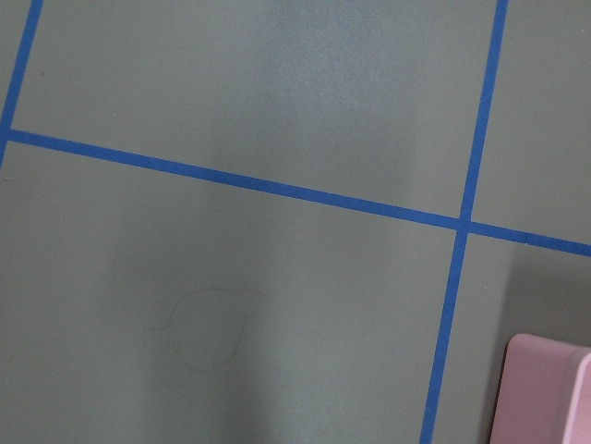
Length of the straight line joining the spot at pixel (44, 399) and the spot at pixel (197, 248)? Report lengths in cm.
about 17.4 centimetres
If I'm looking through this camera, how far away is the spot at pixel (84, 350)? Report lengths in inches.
about 13.8 inches
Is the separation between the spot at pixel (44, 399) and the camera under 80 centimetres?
yes
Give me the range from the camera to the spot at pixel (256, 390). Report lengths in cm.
about 35.3 centimetres
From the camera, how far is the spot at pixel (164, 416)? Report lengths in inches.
about 13.8 inches
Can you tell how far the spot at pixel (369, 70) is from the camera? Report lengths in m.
about 0.370 metres
